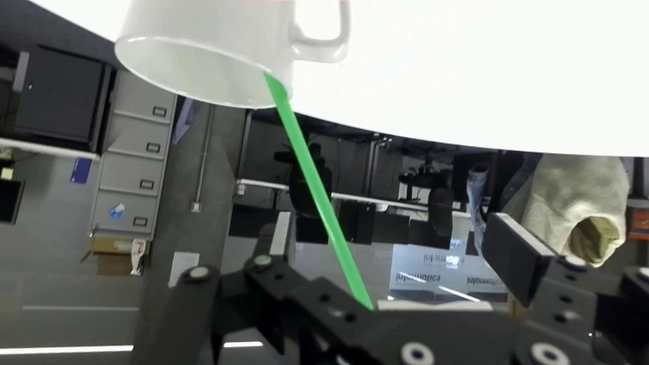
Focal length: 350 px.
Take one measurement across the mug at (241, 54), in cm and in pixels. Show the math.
Actual size: about 11.4 cm
Endpoints: (115, 54), (345, 54)
Size in the image = 345 - 115 = 230 px
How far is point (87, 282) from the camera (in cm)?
316.9
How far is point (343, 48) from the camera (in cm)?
18.3
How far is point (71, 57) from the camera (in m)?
2.454
